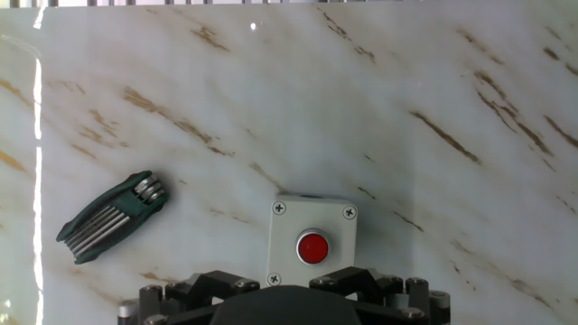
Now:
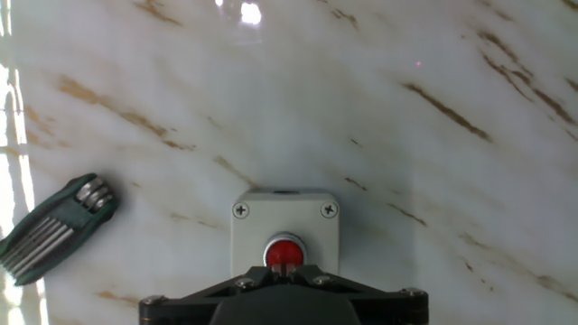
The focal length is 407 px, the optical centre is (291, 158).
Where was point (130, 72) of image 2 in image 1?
[184, 88]
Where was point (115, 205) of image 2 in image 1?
[165, 198]
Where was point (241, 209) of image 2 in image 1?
[279, 207]
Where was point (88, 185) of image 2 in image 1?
[145, 180]
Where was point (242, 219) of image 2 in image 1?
[280, 215]
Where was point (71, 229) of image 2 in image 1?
[128, 217]
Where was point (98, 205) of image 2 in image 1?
[153, 198]
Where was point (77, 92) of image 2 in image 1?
[138, 102]
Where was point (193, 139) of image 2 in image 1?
[233, 147]
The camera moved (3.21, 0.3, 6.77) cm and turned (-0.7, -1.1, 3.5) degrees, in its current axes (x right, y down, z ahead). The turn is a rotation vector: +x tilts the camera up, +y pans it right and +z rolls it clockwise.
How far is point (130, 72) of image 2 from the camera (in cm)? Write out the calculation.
In image 1: (184, 88)
Lens distortion: small
With the camera's turn undone = (184, 88) rotated by (0.7, 1.1, -3.5) degrees = (188, 90)
Shift in x = 188 - 130 = 58 px
Pixels from centre = 188 - 291 = -103 px
Depth = (focal length * move right - pixels from centre * move ahead) / shift = (407 * 3.21 - (-103) * 6.77) / 58 = (1306.47 - (-697.31)) / 58 = 2003.78 / 58 = 34.5 cm
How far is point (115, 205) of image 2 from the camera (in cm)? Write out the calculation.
In image 1: (165, 198)
Lens distortion: small
With the camera's turn undone = (165, 198) rotated by (0.7, 1.1, -3.5) degrees = (176, 200)
Shift in x = 176 - 115 = 61 px
Pixels from centre = 176 - 291 = -115 px
Depth = (focal length * move right - pixels from centre * move ahead) / shift = (407 * 3.21 - (-115) * 6.77) / 61 = (1306.47 - (-778.55)) / 61 = 2085.02 / 61 = 34.2 cm
